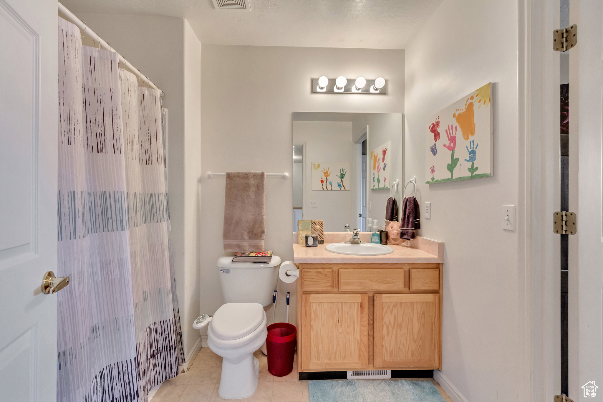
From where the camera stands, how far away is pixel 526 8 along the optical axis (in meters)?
1.16

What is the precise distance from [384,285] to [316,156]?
3.60 ft

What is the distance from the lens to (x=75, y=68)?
110 centimetres

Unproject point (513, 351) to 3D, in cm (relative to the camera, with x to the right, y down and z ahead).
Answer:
(89, 63, 124)

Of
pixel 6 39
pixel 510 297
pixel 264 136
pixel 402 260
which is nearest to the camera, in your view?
pixel 6 39

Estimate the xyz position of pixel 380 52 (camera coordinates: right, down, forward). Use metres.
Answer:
(0.63, -1.19, 2.37)

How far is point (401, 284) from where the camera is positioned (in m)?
1.82

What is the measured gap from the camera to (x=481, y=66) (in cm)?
145

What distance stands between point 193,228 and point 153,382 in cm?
97

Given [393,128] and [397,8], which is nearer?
[397,8]

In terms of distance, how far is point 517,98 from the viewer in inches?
47.5

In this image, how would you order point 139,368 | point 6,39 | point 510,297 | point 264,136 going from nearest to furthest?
point 6,39
point 510,297
point 139,368
point 264,136

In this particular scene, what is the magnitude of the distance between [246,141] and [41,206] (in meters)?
1.68

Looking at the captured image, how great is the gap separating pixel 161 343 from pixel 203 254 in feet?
2.47

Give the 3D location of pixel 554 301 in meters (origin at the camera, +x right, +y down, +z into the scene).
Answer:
(0.97, 0.38, 1.13)

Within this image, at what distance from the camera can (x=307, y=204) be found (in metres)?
2.36

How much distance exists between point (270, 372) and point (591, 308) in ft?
5.56

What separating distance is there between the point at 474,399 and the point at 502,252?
816mm

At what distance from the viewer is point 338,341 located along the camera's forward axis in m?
1.82

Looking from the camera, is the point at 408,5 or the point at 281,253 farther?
the point at 281,253

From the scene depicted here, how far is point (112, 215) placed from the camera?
4.16ft

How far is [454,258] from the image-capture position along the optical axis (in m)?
1.69

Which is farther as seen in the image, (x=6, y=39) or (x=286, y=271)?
(x=286, y=271)
